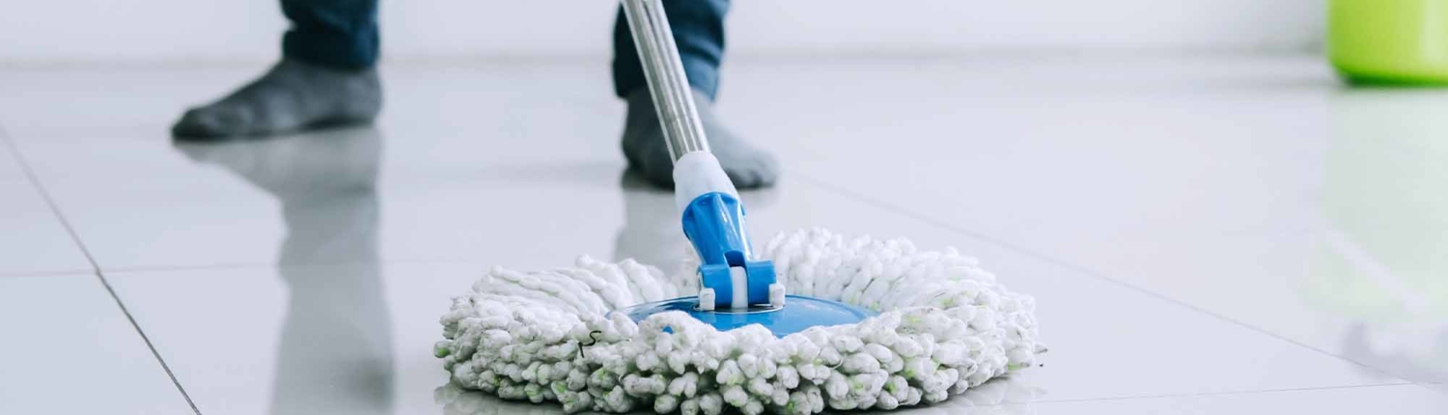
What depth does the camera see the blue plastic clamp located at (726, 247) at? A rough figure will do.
5 ft
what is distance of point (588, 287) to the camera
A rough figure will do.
5 ft
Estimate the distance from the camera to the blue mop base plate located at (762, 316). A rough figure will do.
5 ft
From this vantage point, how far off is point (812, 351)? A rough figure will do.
5 ft
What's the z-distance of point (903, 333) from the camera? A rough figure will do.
5 ft
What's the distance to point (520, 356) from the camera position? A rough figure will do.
5 ft
